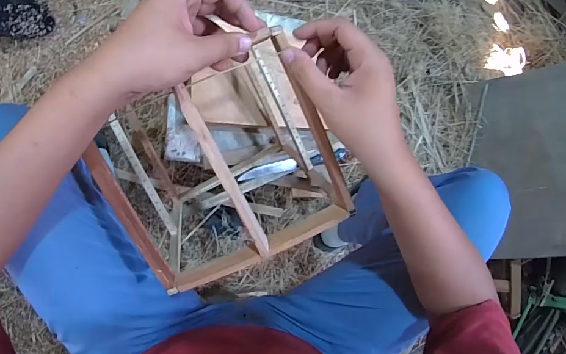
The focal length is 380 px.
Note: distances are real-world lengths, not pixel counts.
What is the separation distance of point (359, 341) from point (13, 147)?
0.468 meters

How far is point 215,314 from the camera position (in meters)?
0.488

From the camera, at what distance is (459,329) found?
1.134ft

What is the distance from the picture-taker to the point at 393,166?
1.092 feet

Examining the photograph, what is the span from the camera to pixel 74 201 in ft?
1.100

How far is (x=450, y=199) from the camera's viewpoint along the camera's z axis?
50.9cm

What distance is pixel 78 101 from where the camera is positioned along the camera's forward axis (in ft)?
0.776

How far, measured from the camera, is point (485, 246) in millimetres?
476

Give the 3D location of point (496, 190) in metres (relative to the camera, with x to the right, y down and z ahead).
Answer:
(0.312, 0.031, 0.482)

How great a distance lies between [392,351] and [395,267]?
12.8cm

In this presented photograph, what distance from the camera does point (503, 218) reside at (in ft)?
1.548

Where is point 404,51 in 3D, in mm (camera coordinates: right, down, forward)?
(372, -353, 1032)

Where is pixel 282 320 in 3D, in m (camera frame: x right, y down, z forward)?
(0.006, 0.202, 0.503)

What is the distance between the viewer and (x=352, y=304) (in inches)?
19.58
